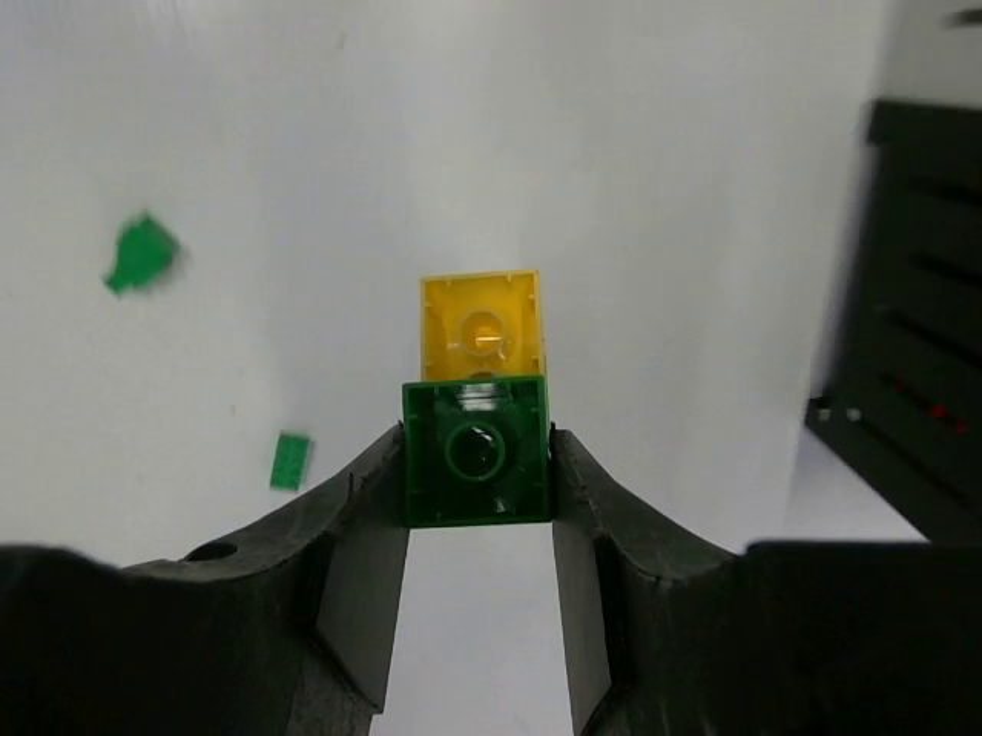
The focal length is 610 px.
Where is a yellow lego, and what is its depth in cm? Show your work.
Location: (482, 318)
Opposite edges: (422, 329), (540, 322)
Size in the image = √((540 - 422)² + (329 - 322)²) = 118 px
True size ≈ 3.0 cm
Distance = focal length × true size / size in the image = 610 × 3.0 / 118 = 15.5 cm
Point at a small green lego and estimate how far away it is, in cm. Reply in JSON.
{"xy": [144, 246], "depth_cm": 25.1}
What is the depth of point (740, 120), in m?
0.274
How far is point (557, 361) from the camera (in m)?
0.323
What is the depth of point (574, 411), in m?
0.340
